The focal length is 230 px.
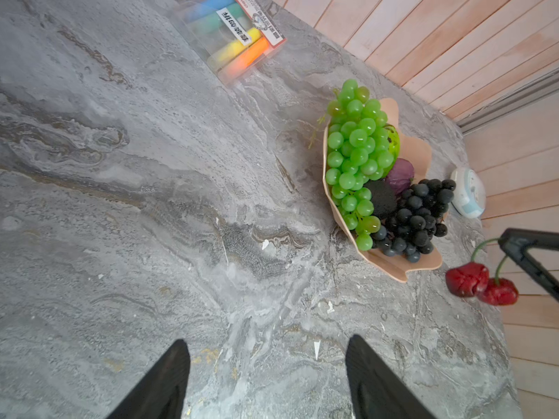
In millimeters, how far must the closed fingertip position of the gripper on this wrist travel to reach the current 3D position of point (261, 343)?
172

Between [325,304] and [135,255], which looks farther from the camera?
[325,304]

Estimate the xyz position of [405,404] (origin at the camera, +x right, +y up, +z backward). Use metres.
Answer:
(0.033, -0.047, -0.061)

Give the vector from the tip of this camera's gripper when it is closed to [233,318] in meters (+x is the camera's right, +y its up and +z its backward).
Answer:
(-0.042, -0.051, -0.142)

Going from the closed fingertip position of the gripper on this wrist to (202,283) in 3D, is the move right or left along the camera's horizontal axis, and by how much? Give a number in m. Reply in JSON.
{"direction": "left", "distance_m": 0.071}

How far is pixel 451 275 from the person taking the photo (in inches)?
8.45

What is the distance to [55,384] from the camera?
15.7cm

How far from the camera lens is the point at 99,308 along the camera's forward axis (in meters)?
0.181

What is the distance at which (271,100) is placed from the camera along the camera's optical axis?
13.11 inches

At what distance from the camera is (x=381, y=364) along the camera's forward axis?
0.252 feet

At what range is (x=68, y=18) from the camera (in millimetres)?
220

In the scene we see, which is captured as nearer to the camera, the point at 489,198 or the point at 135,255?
the point at 135,255

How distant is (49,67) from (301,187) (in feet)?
0.919

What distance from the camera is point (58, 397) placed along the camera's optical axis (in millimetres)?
157

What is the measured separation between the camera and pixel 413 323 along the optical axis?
1.264 feet

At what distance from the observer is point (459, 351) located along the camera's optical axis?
17.14 inches

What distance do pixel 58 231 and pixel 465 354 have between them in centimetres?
62.6

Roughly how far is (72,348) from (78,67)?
0.755ft

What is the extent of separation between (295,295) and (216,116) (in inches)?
8.76

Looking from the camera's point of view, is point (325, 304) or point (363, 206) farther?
point (325, 304)

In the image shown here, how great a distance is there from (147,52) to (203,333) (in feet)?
0.928

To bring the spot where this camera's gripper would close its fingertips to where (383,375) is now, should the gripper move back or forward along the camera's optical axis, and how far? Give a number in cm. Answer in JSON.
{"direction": "back", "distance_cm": 2.1}

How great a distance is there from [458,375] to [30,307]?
593 mm

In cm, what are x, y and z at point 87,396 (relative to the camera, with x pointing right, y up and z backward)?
(-14.4, -13.1, -16.5)

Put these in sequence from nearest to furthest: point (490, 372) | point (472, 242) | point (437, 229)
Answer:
point (437, 229), point (490, 372), point (472, 242)

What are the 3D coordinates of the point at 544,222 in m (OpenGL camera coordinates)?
(0.624, -0.029, -0.589)

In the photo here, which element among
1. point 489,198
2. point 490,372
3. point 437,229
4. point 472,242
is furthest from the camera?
point 489,198
